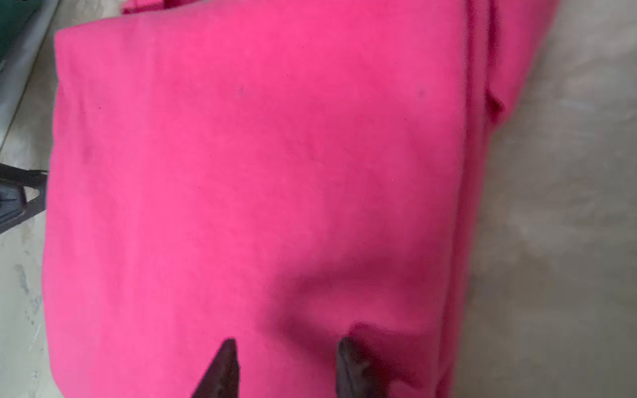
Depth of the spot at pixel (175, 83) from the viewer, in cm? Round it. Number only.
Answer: 12
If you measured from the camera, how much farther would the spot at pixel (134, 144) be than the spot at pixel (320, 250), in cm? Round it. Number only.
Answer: 4
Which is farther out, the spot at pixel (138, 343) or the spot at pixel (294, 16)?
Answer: spot at pixel (138, 343)
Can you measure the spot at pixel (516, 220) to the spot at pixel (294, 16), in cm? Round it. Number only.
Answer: 8
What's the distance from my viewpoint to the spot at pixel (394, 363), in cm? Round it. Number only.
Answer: 9
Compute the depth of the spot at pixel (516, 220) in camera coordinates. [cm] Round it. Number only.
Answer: 10
